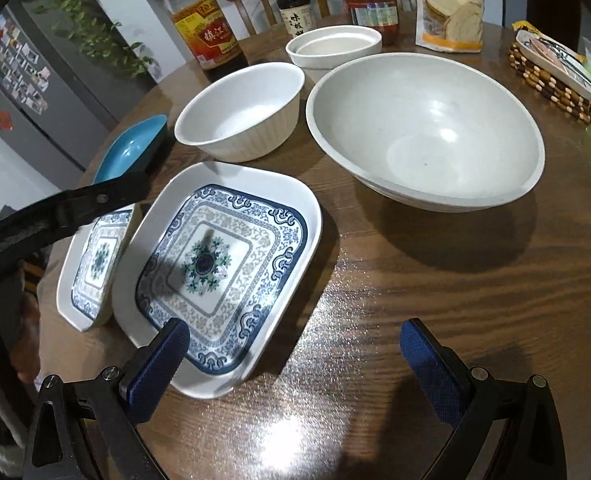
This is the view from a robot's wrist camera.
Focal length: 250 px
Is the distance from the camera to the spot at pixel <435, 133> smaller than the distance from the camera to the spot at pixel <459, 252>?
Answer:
No.
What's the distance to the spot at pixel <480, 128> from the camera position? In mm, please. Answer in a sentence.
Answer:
The camera is 128 mm from the spot at pixel <480, 128>.
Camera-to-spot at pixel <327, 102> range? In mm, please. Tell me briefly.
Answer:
139 mm from the camera.
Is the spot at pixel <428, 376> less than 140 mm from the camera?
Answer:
Yes.
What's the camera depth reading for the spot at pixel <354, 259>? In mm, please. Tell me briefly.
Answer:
144 mm from the camera.
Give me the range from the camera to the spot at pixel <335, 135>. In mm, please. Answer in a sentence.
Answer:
The camera is 137 mm from the spot at pixel <335, 135>.
